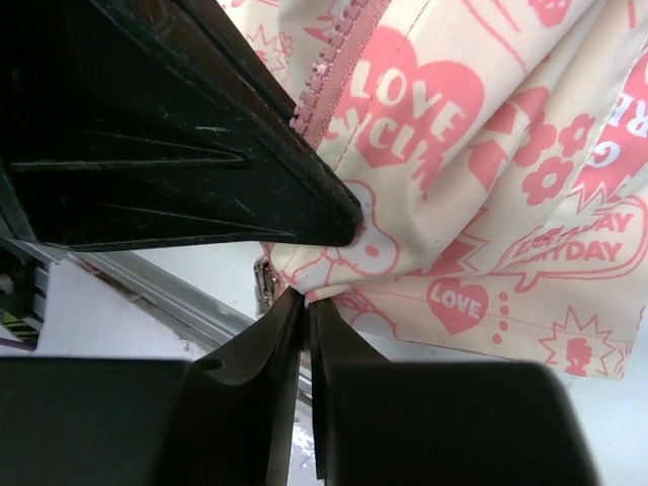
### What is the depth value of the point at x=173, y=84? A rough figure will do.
8 centimetres

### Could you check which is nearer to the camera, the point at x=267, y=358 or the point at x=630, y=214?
The point at x=267, y=358

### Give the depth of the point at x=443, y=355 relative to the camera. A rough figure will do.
22 centimetres

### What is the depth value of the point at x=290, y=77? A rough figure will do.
18 centimetres

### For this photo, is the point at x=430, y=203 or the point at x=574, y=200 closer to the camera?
The point at x=430, y=203

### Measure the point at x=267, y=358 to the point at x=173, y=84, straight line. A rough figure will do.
6 centimetres

